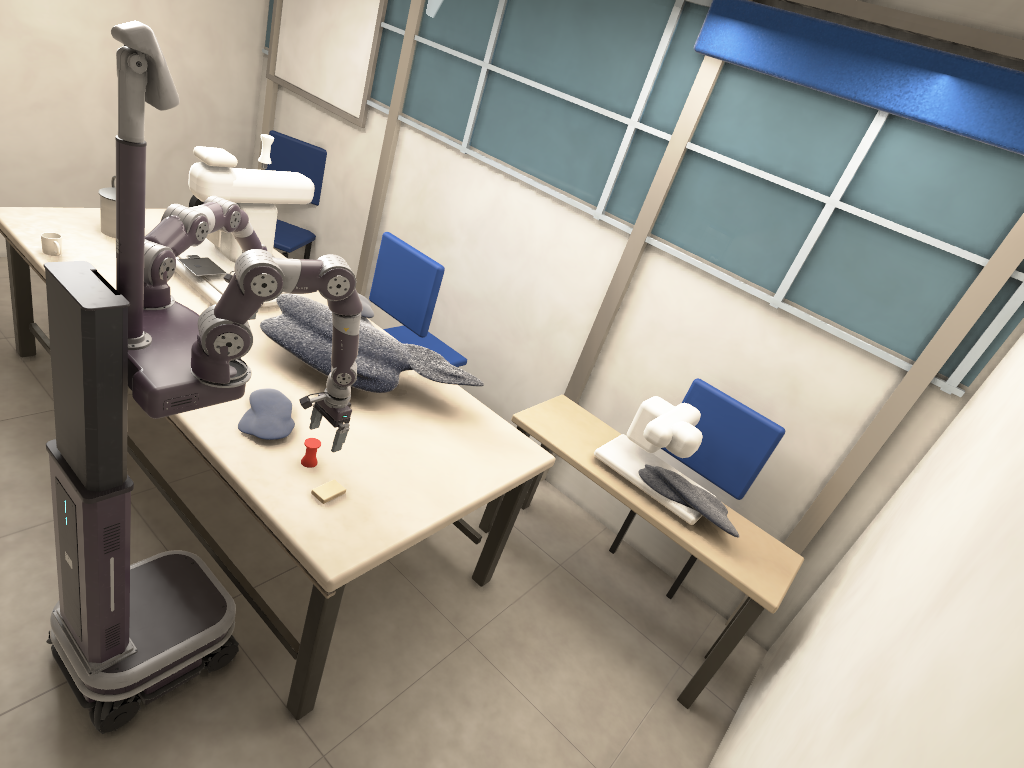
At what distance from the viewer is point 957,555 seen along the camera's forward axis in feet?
3.900

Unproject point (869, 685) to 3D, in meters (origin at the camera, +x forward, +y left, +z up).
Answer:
(1.171, -0.695, -0.586)

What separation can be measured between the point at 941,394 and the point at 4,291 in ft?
15.729

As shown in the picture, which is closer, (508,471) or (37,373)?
(508,471)

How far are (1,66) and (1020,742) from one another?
4816mm

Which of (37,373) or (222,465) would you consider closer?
(222,465)

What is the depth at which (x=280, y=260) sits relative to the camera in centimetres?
133.4

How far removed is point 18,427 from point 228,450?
154.0cm

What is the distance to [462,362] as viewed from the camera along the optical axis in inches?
136.82

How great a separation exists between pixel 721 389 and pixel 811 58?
1376mm

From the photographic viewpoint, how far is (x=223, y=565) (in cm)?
218.0

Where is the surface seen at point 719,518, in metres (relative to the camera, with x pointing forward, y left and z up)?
(2.362, -0.814, -0.528)

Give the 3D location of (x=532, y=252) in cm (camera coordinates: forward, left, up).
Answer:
(330.0, -11.2, 72.1)

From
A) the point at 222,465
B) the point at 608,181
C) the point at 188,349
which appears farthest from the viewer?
the point at 608,181

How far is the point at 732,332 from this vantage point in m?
2.732

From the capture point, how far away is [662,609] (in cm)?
297.6

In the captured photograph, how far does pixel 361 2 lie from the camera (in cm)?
362.7

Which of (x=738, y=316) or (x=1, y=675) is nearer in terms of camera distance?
(x=1, y=675)

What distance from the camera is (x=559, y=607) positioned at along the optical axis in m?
2.781

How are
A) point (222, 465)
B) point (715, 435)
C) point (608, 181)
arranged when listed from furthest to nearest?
point (608, 181) → point (715, 435) → point (222, 465)

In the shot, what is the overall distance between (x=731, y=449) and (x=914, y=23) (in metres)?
1.693

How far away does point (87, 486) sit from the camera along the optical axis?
1426 millimetres

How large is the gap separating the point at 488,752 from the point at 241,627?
1.005m
